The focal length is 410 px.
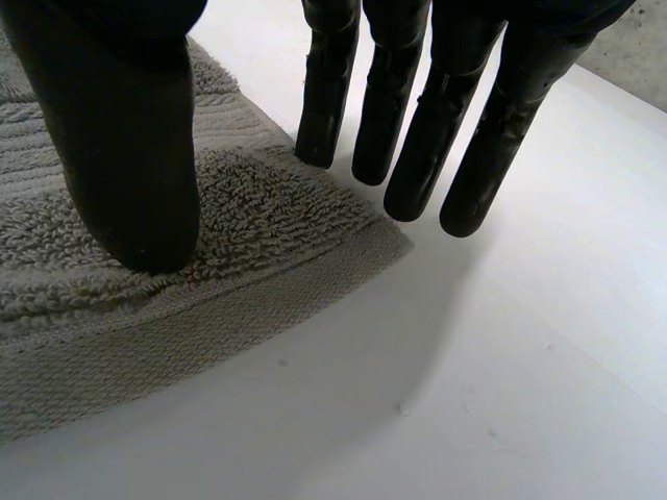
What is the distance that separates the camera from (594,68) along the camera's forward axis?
0.54 m

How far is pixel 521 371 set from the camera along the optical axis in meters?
0.16

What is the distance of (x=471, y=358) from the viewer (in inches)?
6.25

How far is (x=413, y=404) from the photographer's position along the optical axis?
142mm

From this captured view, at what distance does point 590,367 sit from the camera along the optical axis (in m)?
0.17

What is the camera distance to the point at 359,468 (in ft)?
0.41

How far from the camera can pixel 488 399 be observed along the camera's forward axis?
150 mm

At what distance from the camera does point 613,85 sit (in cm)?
52.2

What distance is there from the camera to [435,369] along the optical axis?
15.2 cm
